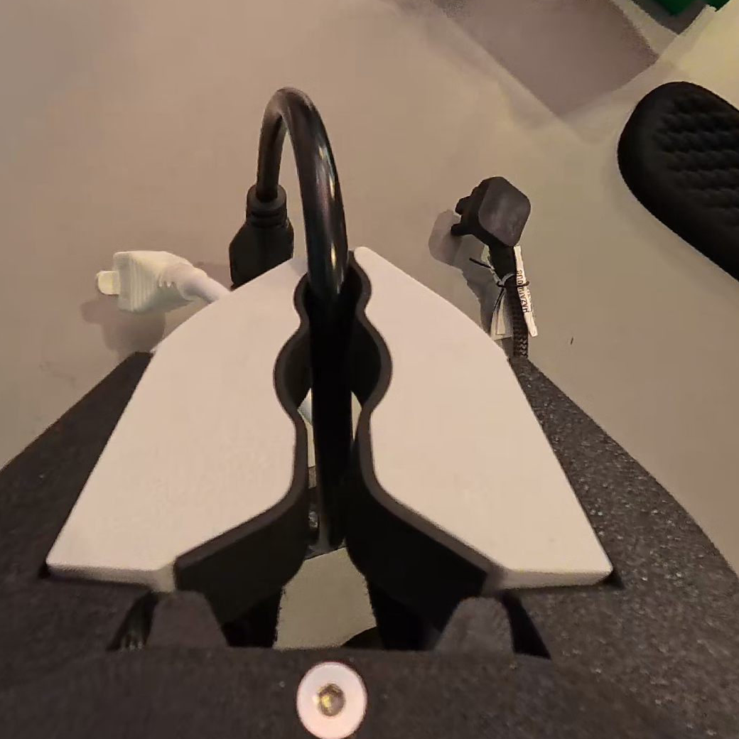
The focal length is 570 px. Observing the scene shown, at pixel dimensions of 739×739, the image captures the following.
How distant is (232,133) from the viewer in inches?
12.56

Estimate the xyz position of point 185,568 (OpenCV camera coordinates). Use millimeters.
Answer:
(-21, 21, 66)

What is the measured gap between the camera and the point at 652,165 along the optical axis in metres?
0.395

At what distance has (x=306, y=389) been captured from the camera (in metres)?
0.108

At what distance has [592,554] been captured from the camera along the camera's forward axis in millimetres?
70

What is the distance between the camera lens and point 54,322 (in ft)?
0.886

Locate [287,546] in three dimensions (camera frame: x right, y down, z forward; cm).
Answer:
(-1.1, 2.1, 7.5)

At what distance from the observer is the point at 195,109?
0.315m

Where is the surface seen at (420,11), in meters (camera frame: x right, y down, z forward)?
(0.037, -0.258, 0.383)

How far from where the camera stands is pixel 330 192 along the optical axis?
11.3cm

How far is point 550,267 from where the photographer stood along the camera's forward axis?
0.372 m

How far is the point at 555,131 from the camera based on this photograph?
0.399 meters
